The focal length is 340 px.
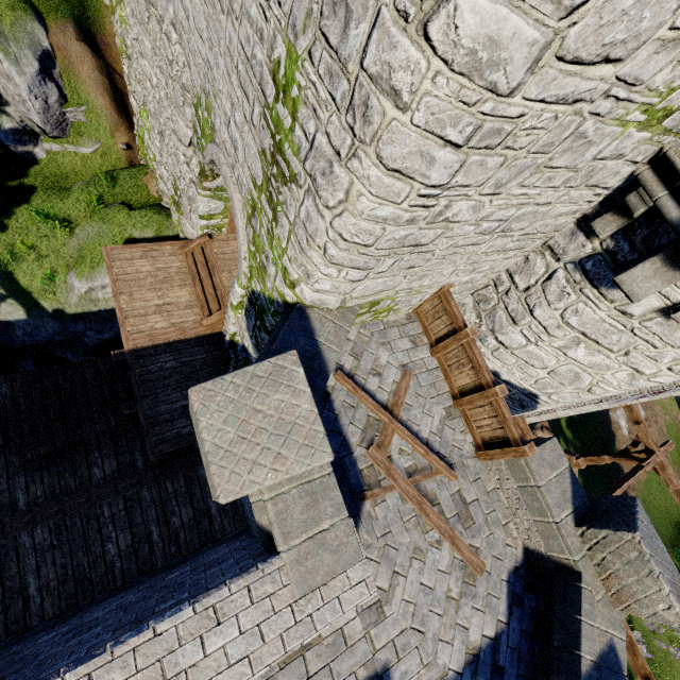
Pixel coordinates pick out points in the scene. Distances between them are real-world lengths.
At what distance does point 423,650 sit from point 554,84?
7267mm

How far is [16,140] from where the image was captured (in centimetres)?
1000

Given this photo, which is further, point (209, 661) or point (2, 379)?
point (2, 379)

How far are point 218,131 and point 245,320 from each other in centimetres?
407

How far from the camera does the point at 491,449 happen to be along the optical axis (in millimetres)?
6570

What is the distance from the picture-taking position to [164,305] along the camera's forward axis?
9.65 metres

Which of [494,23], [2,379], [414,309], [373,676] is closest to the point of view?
[494,23]

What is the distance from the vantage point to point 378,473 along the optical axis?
603cm

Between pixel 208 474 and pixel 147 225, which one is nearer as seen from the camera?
pixel 208 474

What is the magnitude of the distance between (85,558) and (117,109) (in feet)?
43.4

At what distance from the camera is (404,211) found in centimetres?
363

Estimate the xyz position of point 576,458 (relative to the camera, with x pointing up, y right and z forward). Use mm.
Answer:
(-4843, 9664, 13898)

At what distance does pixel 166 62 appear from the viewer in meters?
8.59

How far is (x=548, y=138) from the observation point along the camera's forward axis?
3311mm

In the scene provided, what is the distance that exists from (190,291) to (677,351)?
11358mm

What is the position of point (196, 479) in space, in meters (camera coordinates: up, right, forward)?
(-4.16, -4.28, 10.12)

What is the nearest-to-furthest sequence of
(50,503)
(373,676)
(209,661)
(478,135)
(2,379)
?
(478,135) < (209,661) < (373,676) < (50,503) < (2,379)

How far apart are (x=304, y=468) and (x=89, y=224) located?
11.4 meters

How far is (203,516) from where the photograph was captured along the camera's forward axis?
984 centimetres

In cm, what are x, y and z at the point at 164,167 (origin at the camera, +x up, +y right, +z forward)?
(538, -547, 1059)

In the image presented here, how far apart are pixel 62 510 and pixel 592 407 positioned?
48.3ft

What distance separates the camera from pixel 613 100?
3119 mm
